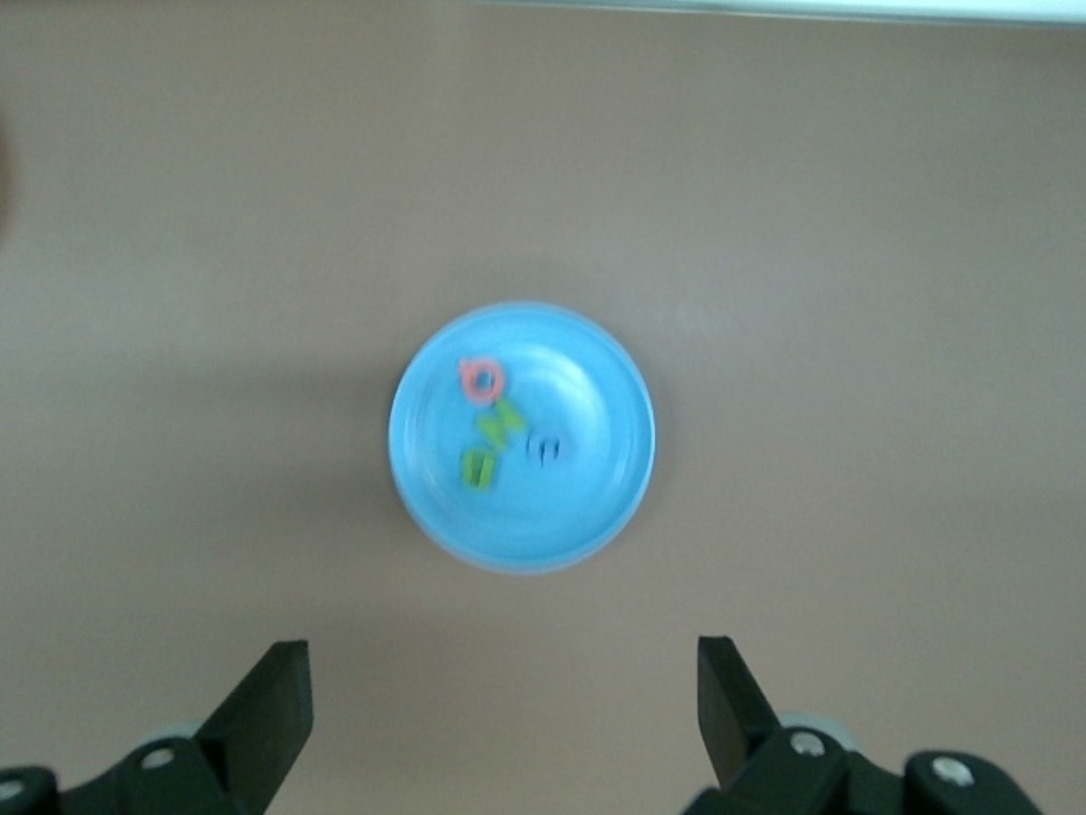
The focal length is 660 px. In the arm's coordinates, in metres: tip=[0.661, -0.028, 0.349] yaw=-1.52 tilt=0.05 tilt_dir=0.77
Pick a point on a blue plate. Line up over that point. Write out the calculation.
Blue plate: at (521, 428)
Spot straight below the gripper: (543, 452)
Error right in the image ≈ -0.017 m
Error up in the image ≈ 0.019 m
Image right, in the arm's axes = (cos(yaw), sin(yaw)) = (cos(-1.52), sin(-1.52)) = (0.051, -0.999)
Image up, in the arm's axes = (-sin(yaw), cos(yaw)) = (0.999, 0.051)
Move = error right · image right + error up · image up = -0.017 · (0.051, -0.999) + 0.019 · (0.999, 0.051) = (0.018, 0.018) m
New position = tip + move = (0.661, -0.028) + (0.018, 0.018) = (0.679, -0.010) m
Length of the move = √(0.018² + 0.018²) = 0.025 m
Already lined up (within 0.02 m)? 0.025 ≥ 0.02, so no
